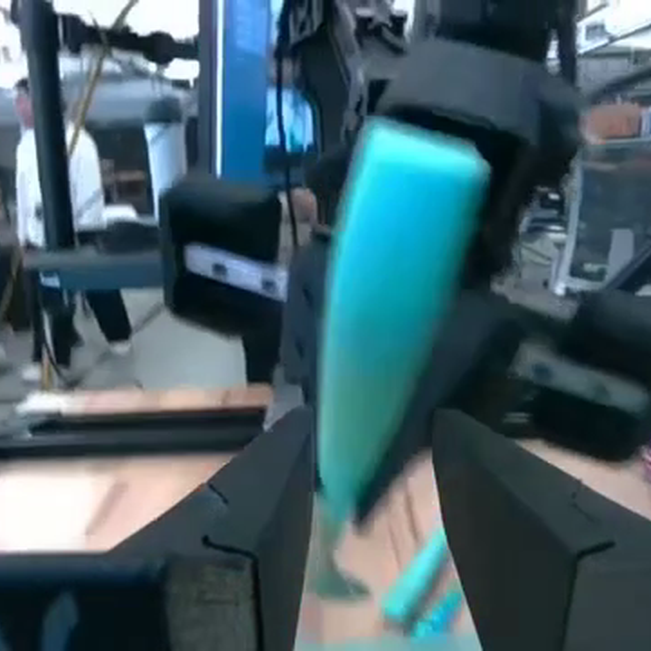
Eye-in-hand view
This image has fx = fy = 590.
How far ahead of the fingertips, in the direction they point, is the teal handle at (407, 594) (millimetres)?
Approx. 200 millimetres
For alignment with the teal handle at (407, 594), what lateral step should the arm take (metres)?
Right 0.045 metres
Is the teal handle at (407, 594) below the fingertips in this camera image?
Yes
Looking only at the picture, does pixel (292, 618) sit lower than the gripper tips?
Yes
